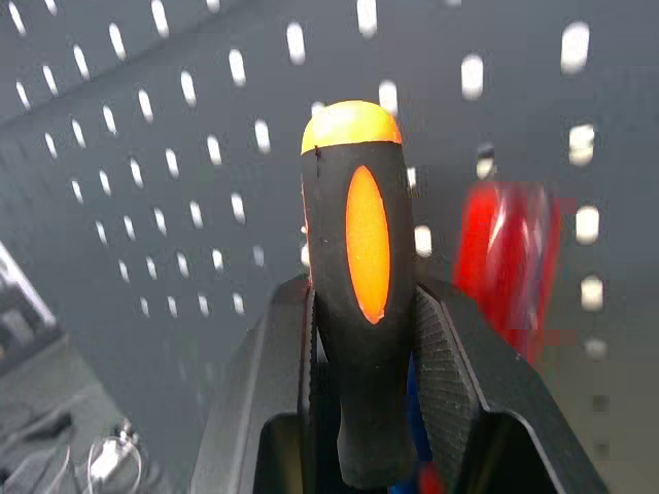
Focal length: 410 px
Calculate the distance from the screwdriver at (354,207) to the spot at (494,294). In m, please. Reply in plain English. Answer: Close to 0.049m.
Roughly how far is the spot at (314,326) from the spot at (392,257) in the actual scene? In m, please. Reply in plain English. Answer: About 0.020m, straight-line.
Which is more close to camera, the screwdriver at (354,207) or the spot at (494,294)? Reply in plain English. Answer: That would be the screwdriver at (354,207).
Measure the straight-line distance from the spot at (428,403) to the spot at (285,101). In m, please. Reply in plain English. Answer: Roughly 0.104m in a straight line.
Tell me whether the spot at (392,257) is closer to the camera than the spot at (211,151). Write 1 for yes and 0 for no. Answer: 1
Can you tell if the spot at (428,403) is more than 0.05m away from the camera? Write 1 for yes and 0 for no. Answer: 1
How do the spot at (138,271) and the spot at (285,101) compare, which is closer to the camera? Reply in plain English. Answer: The spot at (285,101), I think.
